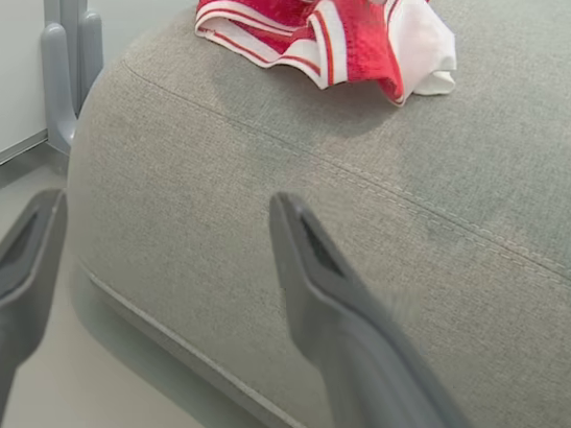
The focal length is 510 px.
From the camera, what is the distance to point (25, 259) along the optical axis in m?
0.078

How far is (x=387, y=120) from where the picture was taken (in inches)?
14.31

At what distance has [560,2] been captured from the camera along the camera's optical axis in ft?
1.999

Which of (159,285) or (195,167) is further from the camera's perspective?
(159,285)

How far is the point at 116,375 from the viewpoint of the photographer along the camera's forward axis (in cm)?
53.7

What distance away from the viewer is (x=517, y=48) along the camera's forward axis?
1.551 feet

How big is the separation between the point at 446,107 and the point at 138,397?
40.2 cm

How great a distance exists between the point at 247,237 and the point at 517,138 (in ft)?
0.607

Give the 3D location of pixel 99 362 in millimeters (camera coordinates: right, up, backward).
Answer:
(-201, -166, -542)

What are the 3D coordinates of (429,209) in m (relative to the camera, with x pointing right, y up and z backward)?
(0.084, 0.004, -0.336)

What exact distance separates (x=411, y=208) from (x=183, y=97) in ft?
0.572

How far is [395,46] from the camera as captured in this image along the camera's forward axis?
0.381m

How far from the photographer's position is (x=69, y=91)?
68.3cm

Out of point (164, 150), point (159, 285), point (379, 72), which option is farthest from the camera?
point (159, 285)

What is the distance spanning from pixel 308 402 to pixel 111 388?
231 millimetres

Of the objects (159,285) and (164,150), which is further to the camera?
(159,285)

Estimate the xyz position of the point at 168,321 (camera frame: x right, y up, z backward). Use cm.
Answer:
(-10.2, -9.6, -45.2)

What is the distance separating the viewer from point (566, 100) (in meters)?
0.416

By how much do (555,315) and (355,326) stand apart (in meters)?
0.280

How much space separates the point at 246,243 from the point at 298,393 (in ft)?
0.434

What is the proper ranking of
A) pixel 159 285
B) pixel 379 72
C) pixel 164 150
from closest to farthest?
pixel 379 72 < pixel 164 150 < pixel 159 285

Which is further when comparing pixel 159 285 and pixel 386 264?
pixel 159 285

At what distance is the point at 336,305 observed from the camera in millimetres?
84
